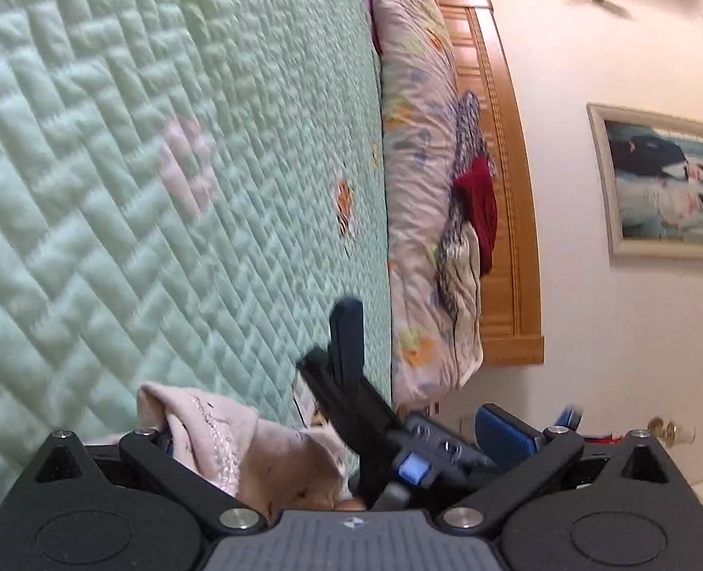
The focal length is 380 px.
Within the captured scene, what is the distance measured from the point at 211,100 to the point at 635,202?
6.195 ft

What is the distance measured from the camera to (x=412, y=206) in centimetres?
86.6

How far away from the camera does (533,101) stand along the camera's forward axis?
1494mm

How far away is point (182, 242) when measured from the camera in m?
0.15

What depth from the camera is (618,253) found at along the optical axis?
1.43 meters

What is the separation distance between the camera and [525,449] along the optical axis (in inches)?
3.87

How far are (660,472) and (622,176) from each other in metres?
1.90

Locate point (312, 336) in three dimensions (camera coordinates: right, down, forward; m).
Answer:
(-0.033, 0.044, 0.324)

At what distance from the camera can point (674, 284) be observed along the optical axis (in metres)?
1.35

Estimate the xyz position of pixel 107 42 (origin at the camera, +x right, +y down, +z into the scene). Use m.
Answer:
(-0.090, -0.094, 0.099)

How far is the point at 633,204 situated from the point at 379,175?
55.51 inches

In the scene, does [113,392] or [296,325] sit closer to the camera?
[113,392]

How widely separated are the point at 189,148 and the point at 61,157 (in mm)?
76

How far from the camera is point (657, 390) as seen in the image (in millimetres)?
1363

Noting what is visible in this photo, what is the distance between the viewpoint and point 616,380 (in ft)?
4.70

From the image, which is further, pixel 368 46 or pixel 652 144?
pixel 652 144

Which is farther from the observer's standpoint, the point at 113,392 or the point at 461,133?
the point at 461,133

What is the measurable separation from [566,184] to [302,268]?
160.7cm

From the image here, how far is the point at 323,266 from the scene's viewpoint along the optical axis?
0.37 metres

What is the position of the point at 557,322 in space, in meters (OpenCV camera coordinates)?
(0.908, 0.148, 1.502)

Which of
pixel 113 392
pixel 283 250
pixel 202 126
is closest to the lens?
pixel 113 392

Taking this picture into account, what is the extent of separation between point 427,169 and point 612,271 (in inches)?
46.10

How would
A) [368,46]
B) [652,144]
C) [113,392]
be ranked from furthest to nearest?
1. [652,144]
2. [368,46]
3. [113,392]
